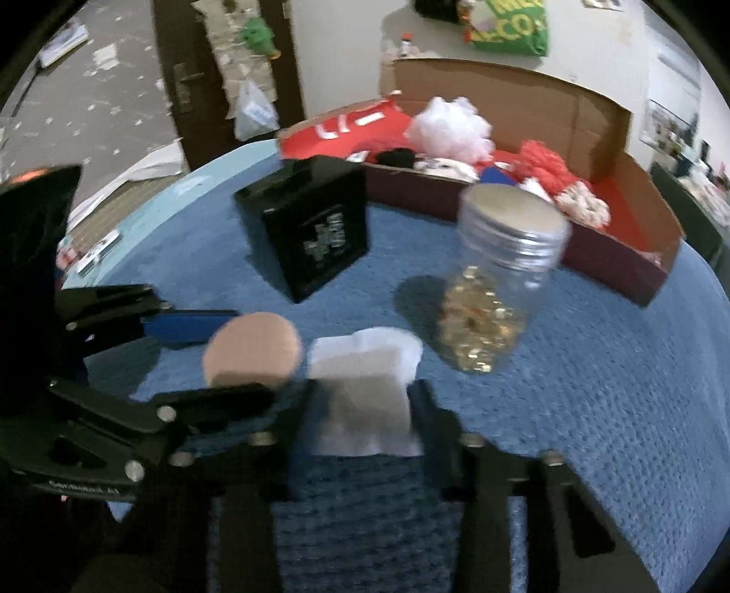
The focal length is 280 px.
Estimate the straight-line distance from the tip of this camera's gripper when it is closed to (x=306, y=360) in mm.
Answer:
36

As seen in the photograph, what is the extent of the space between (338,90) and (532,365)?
1632 mm

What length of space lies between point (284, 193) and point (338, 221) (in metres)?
0.038

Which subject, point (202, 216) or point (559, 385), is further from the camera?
point (202, 216)

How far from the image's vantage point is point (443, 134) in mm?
240

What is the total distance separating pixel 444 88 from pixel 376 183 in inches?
10.86

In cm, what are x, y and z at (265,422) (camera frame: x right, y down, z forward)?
(-4.7, 5.0, 11.8)

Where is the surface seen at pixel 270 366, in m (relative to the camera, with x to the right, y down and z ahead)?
(-0.044, 0.023, 0.122)

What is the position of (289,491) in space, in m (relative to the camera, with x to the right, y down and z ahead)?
(-0.020, 0.046, 0.061)

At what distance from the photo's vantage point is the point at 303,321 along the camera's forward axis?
0.511 ft

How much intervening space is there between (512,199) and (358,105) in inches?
12.96

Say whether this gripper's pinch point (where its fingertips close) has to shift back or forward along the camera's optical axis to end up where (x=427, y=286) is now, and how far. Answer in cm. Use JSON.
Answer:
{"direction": "forward", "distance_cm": 3.5}

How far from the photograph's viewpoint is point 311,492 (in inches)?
3.81

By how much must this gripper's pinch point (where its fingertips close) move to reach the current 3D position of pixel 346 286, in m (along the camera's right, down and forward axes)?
(-0.013, -0.055, 0.042)

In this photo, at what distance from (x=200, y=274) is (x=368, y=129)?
289 mm

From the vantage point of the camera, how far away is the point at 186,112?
2.566 feet

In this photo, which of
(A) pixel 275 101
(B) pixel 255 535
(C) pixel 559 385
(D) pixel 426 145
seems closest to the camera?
(B) pixel 255 535

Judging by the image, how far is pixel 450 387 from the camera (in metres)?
0.123

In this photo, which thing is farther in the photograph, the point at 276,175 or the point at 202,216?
the point at 202,216

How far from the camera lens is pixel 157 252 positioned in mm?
231

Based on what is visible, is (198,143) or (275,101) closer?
(198,143)

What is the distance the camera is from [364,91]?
108.8 cm

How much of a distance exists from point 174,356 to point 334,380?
108 millimetres

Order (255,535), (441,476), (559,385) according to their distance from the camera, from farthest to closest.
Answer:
(559,385)
(441,476)
(255,535)

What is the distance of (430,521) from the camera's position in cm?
8.5

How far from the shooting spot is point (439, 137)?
24.6cm

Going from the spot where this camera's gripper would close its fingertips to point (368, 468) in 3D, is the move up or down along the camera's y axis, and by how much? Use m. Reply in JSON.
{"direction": "down", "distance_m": 0.026}
